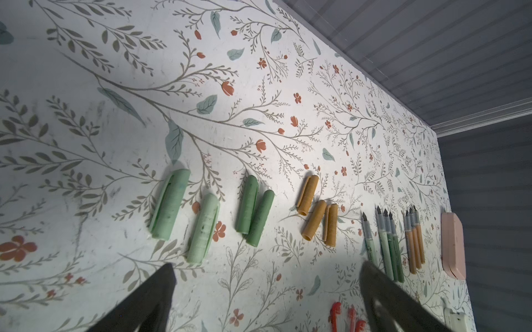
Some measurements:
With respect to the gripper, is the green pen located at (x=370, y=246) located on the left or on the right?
Right.
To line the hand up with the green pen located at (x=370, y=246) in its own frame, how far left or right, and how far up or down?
18 centimetres right, then 17 centimetres down.
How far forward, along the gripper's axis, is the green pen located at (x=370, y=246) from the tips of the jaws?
16 centimetres.
